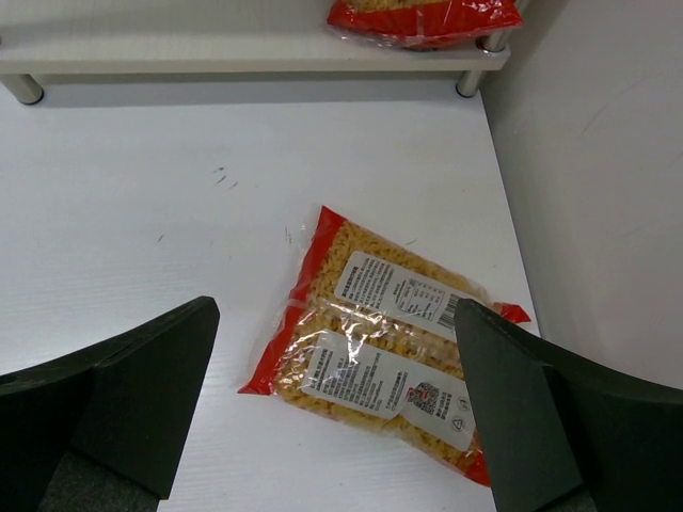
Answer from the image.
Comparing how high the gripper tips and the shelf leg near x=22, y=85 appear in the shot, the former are lower.
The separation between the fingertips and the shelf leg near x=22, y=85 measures 0.429 m.
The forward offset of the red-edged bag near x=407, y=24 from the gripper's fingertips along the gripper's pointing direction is 0.306 m.
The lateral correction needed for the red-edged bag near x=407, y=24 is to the right.
